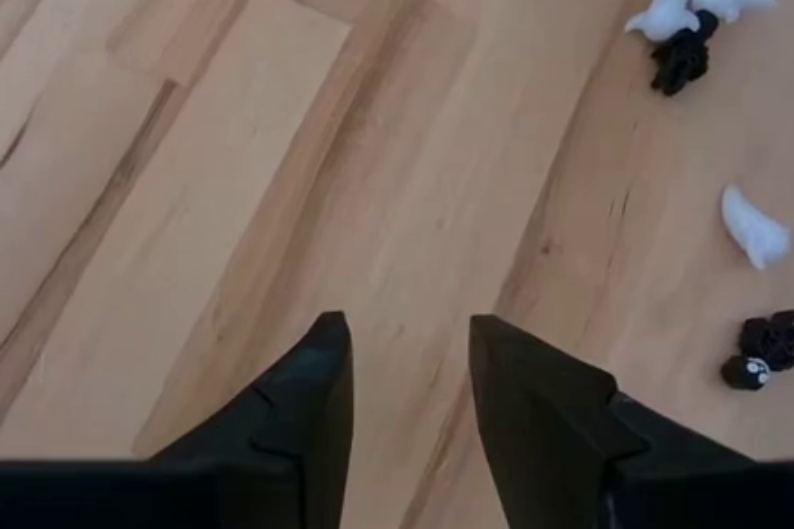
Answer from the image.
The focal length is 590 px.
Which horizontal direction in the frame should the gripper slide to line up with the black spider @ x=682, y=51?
right
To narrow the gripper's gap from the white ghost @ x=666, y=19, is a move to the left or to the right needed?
right
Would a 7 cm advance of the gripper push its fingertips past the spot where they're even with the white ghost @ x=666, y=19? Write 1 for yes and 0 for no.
0
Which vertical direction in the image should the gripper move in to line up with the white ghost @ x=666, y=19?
up
